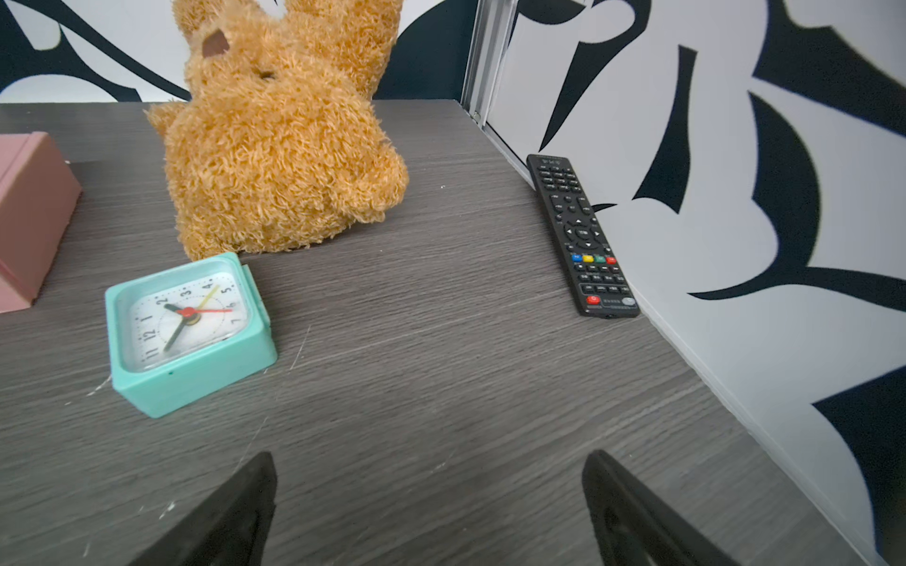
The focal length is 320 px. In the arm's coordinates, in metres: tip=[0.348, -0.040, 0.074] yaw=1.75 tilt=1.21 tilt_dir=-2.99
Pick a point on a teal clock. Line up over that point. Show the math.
Teal clock: pixel (187, 317)
Where the gripper would land: (417, 511)
Offset right in the picture ≈ -0.116 m
Offset up in the picture ≈ 0.069 m
Picture right, in the arm's axes = (cos(yaw), sin(yaw)) = (cos(1.75), sin(1.75)) = (-0.178, 0.984)
Picture up, in the arm's axes = (-sin(yaw), cos(yaw)) = (-0.984, -0.178)
Move = offset right * picture right + offset up * picture up = -0.116 * (-0.178, 0.984) + 0.069 * (-0.984, -0.178) = (-0.047, -0.126) m
Goal = tip + move = (0.348, -0.040) + (-0.047, -0.126) = (0.301, -0.166) m
Distance to move = sqrt((-0.047)^2 + (-0.126)^2) = 0.134 m
Lined up to begin with (within 0.02 m)? 0.134 >= 0.02, so no
